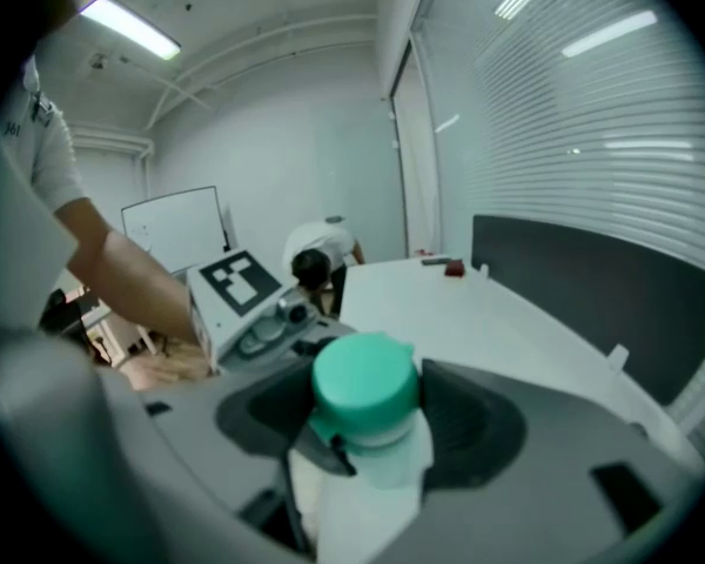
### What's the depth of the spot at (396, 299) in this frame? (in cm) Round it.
61

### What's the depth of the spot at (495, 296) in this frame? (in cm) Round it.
49

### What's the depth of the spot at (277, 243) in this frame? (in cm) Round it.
236

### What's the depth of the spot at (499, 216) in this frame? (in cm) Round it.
48

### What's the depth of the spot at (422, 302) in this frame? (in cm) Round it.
56

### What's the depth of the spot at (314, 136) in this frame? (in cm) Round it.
163

